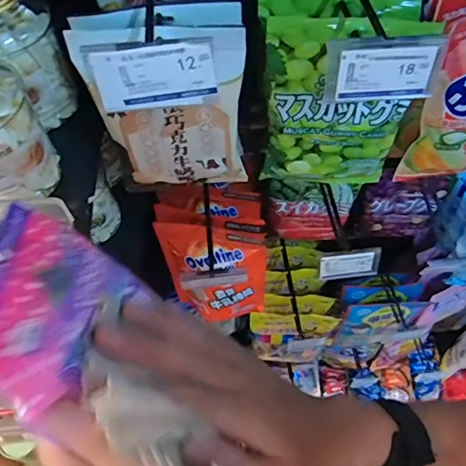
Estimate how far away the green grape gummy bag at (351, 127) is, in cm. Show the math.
Edges: (266, 30), (442, 30)
Actual size ≈ 16.8 cm
Size in pixels = 442 − 266 = 176 px
Focal length ≈ 470 px
Distance from the camera = focal length × actual size / size in pixels = 470 × 16.8 / 176 = 44.9 cm
